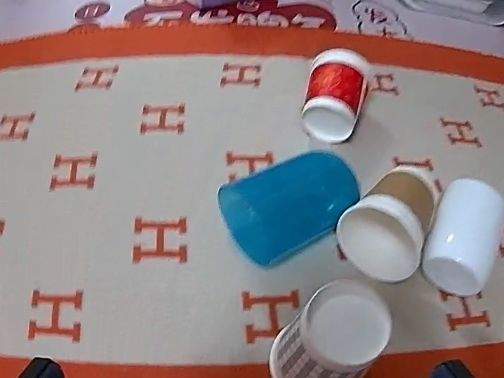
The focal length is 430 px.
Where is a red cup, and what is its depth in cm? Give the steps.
Pixel: (335, 94)
Edges: (305, 90), (364, 102)
Size in pixels = sqrt((364 - 305)**2 + (102 - 90)**2) = 60 px
Real size ~ 5.9 cm
Distance = focal length * real size / size in pixels = 430 * 5.9 / 60 = 42.3 cm
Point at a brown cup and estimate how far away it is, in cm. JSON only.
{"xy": [392, 225], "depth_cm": 30.8}
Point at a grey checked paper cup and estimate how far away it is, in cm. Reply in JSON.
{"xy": [328, 347], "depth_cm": 23.3}
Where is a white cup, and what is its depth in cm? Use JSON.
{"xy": [463, 234], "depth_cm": 31.6}
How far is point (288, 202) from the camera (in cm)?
31.6
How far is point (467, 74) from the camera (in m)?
0.525
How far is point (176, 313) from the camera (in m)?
0.325
